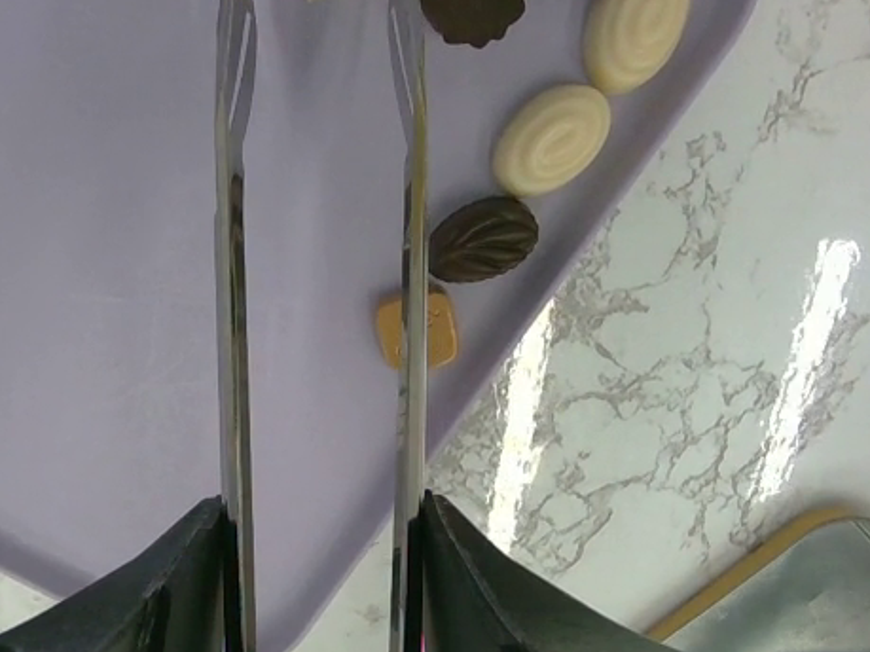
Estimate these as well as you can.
Question: Does the hand's line of travel pass the chocolate located at 484,239 at a distance of 2 cm or less? Answer "N/A" if you can't see it.
Answer: No.

Question: right shift needed to reach the small caramel square located at 440,332? Answer "N/A" if you can't see it.
Answer: Yes.

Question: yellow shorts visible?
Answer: No.

